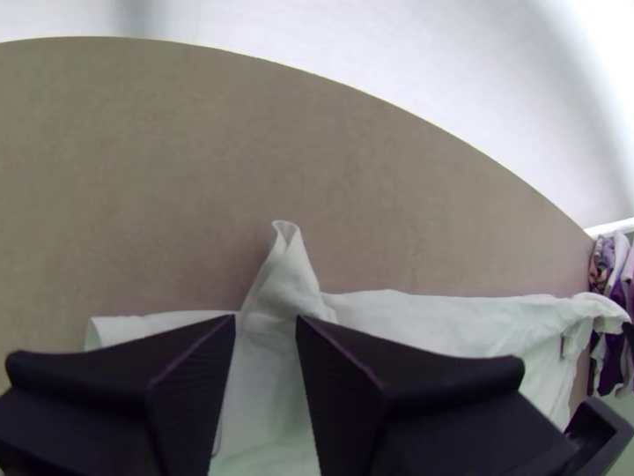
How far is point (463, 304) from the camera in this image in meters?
0.201

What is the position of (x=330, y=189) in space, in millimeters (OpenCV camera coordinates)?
(8, -27, 169)

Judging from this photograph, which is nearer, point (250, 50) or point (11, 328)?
point (11, 328)

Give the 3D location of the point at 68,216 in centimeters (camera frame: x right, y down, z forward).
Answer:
(-11.4, -1.1, 10.6)

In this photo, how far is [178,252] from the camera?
128 mm

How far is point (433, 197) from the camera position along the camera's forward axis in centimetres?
20.7

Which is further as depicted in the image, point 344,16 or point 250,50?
point 250,50

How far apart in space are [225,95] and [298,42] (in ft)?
0.418

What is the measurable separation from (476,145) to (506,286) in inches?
5.33

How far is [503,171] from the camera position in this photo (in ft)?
0.888

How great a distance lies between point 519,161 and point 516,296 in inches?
6.62

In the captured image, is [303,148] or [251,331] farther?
[303,148]

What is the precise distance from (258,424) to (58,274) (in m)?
0.117

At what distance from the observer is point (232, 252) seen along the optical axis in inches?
5.48

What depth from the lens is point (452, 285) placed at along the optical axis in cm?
20.2

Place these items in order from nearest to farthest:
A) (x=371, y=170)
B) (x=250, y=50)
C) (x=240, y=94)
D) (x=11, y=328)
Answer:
(x=11, y=328)
(x=240, y=94)
(x=371, y=170)
(x=250, y=50)

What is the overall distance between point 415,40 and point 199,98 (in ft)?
0.658

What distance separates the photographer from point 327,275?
159mm

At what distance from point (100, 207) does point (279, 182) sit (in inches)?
3.59

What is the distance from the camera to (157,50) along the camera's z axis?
13.8cm

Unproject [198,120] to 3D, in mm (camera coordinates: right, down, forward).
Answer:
(-60, -63, 143)

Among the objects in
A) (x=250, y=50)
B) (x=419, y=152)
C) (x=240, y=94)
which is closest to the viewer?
(x=240, y=94)

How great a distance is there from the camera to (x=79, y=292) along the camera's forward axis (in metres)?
0.104
